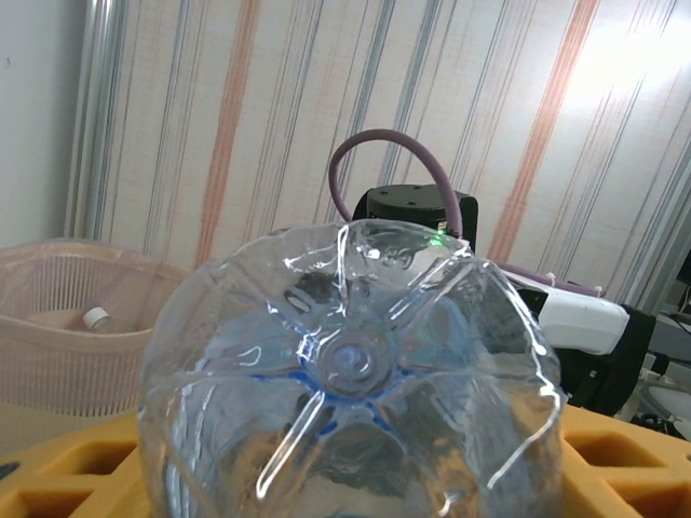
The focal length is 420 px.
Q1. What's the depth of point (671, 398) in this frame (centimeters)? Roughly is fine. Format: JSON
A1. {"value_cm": 142}

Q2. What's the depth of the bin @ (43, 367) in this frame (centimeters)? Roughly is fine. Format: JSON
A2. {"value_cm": 42}

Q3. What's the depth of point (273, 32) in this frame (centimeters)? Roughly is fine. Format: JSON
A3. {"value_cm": 71}

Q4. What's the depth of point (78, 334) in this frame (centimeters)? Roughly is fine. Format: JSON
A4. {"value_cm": 41}

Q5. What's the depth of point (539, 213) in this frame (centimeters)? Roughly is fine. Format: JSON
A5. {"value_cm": 72}

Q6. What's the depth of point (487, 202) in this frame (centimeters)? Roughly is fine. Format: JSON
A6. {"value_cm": 72}

